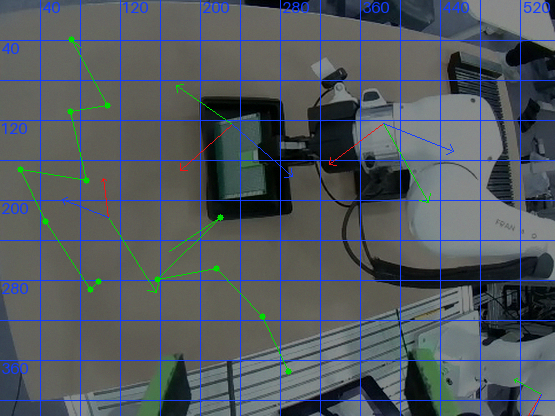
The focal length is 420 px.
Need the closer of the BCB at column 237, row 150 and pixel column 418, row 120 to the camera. pixel column 418, row 120
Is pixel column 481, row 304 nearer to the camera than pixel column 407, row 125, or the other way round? pixel column 407, row 125
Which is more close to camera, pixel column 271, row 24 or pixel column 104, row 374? pixel column 104, row 374
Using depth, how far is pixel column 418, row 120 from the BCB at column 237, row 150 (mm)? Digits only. 270
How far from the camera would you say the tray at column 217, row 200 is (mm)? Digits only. 638
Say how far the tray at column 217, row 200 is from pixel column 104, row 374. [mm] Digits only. 318
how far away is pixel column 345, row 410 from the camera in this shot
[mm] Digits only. 809
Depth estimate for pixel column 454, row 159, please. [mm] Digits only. 450
